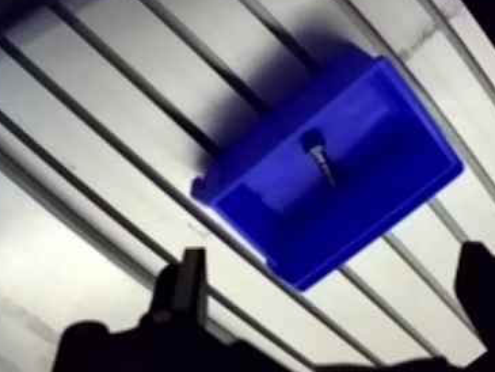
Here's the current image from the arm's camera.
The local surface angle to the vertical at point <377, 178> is 7°.
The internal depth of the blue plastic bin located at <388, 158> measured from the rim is 7.2 centimetres.
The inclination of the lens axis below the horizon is 65°.
